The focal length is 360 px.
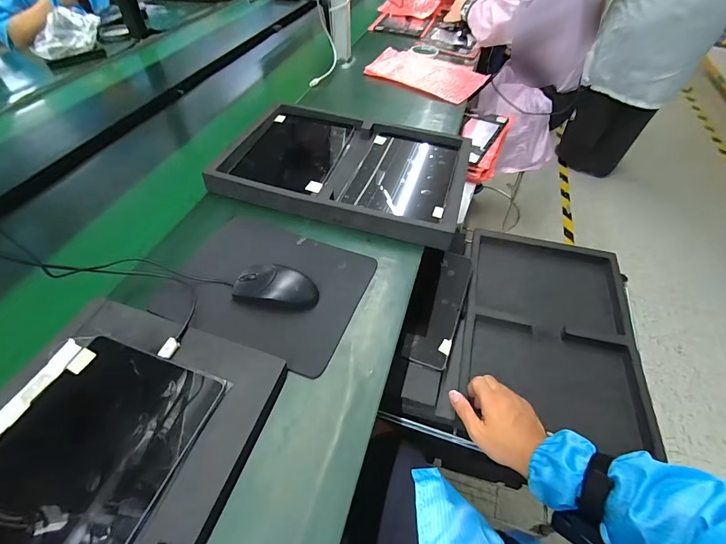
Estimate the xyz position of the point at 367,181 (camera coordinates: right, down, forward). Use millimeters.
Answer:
(9, -159, 637)

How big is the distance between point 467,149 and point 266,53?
862 millimetres

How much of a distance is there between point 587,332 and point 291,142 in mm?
687

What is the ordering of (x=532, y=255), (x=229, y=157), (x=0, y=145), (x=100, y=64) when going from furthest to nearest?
1. (x=100, y=64)
2. (x=0, y=145)
3. (x=532, y=255)
4. (x=229, y=157)

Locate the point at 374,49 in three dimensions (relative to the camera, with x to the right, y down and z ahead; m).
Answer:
(0.034, -0.645, 1.053)

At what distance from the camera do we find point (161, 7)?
1433 millimetres

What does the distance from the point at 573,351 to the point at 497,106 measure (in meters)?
0.91

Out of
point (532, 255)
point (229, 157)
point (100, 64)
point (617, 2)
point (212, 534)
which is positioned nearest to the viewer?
point (212, 534)

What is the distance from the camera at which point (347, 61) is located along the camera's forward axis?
100.3 cm

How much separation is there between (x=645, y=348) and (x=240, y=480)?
4.629 feet

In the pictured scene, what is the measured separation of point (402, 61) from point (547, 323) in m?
0.78

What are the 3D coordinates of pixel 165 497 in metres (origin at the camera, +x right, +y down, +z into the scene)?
(-0.175, 0.201, 0.323)

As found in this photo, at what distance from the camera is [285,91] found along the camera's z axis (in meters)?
1.28

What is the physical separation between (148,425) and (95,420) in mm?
100

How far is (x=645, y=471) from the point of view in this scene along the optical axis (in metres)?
0.38

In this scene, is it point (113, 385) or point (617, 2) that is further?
point (617, 2)

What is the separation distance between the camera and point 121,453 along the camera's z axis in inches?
25.92

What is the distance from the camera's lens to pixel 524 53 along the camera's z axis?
117.2 centimetres

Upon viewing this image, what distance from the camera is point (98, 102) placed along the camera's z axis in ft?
3.56

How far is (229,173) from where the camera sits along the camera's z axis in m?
0.62

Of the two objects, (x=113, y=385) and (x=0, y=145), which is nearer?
(x=113, y=385)

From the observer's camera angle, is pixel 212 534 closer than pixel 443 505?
Yes

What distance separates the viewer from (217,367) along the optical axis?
0.41m
